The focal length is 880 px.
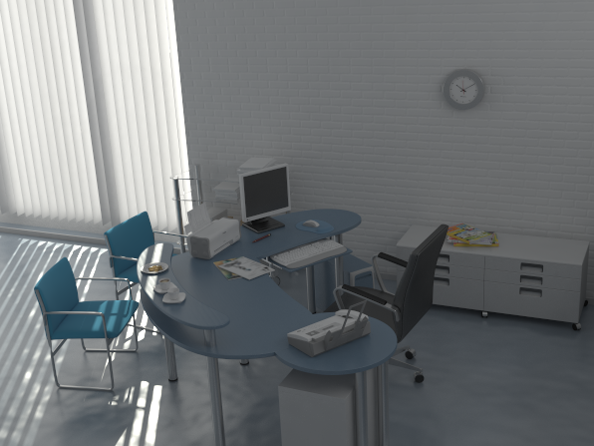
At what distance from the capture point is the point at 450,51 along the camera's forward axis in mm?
6189

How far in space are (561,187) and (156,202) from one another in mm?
3354

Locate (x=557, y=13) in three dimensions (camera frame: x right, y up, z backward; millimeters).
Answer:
(1664, 1343, -5844)

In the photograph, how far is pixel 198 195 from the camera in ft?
23.0

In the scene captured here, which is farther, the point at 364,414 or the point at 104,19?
the point at 104,19

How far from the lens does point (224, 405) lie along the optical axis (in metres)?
5.31

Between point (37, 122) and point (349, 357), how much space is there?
4.74 meters

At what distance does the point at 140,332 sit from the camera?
20.6ft

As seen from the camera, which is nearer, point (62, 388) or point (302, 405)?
point (302, 405)

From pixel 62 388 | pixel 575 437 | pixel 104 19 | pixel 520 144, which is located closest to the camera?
pixel 575 437

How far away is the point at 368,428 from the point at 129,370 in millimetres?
1895

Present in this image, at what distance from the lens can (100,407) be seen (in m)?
5.34

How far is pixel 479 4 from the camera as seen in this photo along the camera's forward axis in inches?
237

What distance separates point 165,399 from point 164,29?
3.21 m

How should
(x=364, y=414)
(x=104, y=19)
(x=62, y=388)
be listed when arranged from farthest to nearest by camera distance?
1. (x=104, y=19)
2. (x=62, y=388)
3. (x=364, y=414)

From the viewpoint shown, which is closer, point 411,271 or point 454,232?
point 411,271

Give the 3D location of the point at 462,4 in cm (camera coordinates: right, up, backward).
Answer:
(111, 146, -605)

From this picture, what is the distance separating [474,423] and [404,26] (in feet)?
9.12

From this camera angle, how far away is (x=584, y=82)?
5926mm

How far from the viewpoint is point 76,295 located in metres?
5.85

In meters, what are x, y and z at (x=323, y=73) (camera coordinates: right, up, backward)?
(0.19, 1.11, -6.60)

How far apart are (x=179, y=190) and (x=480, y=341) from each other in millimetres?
2979

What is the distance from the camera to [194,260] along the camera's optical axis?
5493 millimetres
